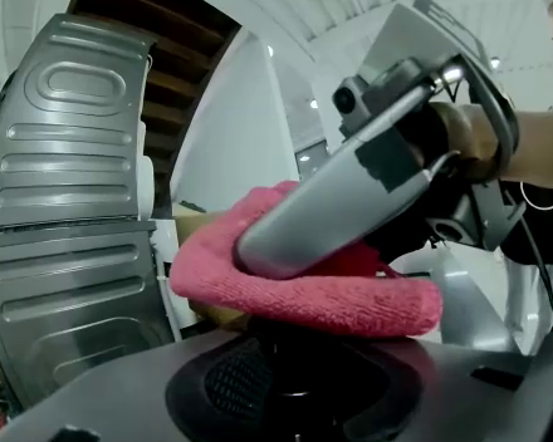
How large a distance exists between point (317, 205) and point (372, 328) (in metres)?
0.05

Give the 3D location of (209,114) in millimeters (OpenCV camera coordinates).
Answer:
(-640, -1003, 1634)

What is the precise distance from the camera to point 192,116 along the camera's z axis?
1.61 meters

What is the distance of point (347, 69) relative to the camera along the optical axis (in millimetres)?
1964

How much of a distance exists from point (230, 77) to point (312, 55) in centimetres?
83.8

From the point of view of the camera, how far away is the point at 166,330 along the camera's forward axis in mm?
493

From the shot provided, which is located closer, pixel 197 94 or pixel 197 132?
pixel 197 94

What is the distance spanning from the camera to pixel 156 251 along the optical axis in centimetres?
59.8

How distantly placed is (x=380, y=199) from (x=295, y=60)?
2.15 meters

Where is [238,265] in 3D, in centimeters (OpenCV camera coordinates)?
(-1.9, 2.2, 9.1)

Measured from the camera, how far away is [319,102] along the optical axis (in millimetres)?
1860

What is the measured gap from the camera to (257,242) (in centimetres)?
8.6

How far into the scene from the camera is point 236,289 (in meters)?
0.08

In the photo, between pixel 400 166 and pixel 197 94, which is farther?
pixel 197 94

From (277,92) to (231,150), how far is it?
0.55 metres

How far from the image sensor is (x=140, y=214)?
532 mm

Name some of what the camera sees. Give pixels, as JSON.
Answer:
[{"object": "soap dispenser", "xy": [294, 383]}]

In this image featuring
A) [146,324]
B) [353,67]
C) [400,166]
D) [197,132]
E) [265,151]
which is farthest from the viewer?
[353,67]
